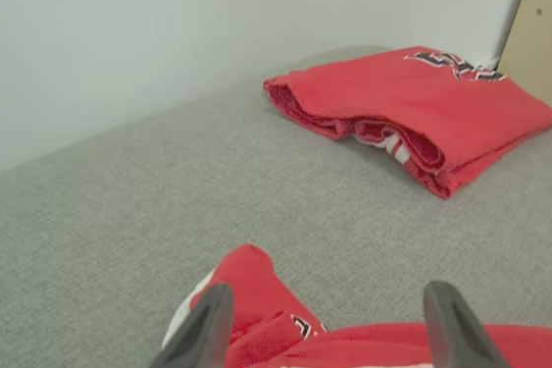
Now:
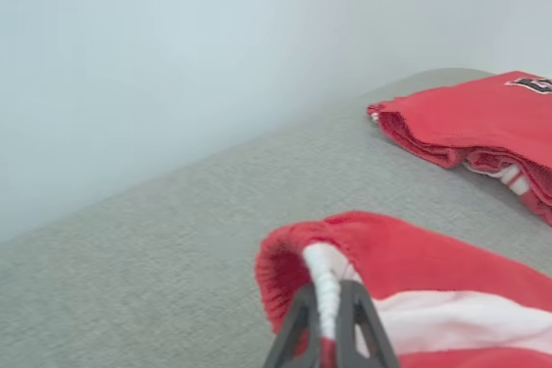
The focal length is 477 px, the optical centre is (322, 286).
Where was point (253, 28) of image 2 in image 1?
[150, 5]
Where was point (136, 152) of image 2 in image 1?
[30, 136]
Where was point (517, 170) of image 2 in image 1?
[397, 139]
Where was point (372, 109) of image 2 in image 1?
[266, 84]
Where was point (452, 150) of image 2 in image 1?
[338, 122]
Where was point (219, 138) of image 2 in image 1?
[123, 121]
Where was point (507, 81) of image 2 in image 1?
[405, 56]
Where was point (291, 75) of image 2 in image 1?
[198, 54]
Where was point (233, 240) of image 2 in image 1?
[100, 217]
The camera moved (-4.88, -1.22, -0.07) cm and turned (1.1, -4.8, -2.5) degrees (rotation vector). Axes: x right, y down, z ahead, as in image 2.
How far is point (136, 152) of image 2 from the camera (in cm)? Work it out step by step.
Match in image 1: (30, 136)
Lens distortion: too large to triangulate
Estimated depth ≈ 46.3 cm
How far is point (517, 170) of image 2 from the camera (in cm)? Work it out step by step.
Match in image 1: (397, 139)
Lens distortion: small
With the camera's turn undone = (397, 139) rotated by (-1.1, 4.8, 2.5) degrees = (444, 151)
Disparity in x = 444 − 517 = -73 px
Pixels from centre = 444 − 322 = 122 px
Depth = (focal length × move right − pixels from centre × move ahead) / disparity = (477 × (-4.88) − 122 × (-0.07)) / (-73) = (-2327.76 − (-8.54)) / (-73) = -2319.22 / (-73) = 31.8 cm
